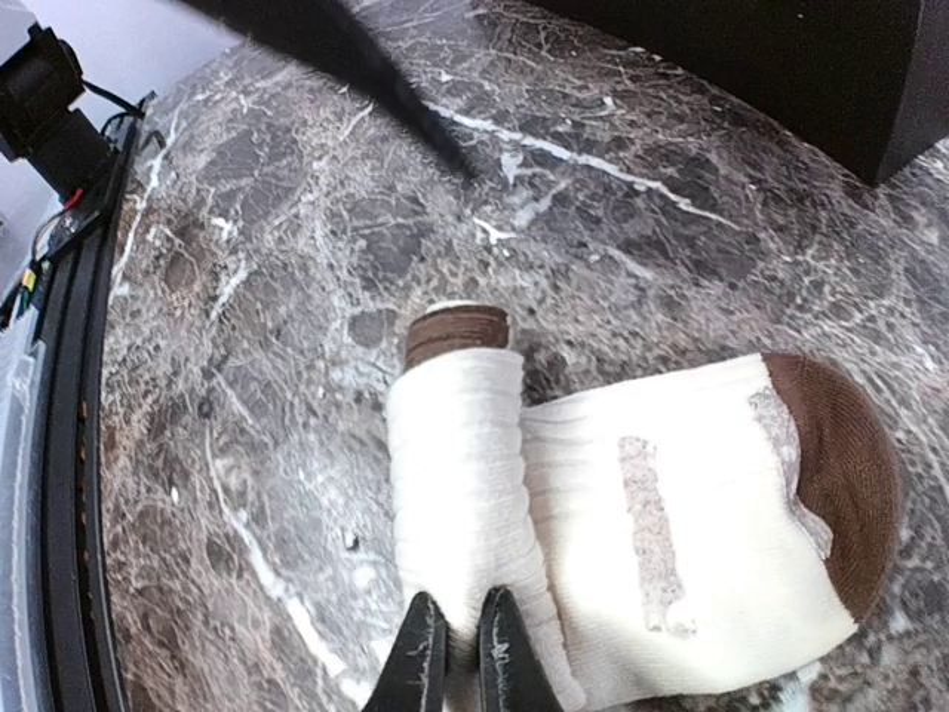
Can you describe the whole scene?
A white and brown knitted fabric item lies partly rolled up on a dark, marble-patterned surface. Two black gripper fingers reach in from the bottom edge and are at the rolled part. A black rail with a device and wires runs along the left side, and other dark objects show at the top.
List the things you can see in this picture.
Rolled white and brown knitwear, marbled surface, black gripper fingers, black rail, wires, dark objects
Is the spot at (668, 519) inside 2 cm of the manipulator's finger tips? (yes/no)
No.
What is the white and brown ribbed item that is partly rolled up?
A sock, or a pair of socks
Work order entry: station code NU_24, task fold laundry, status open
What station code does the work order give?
NU_24
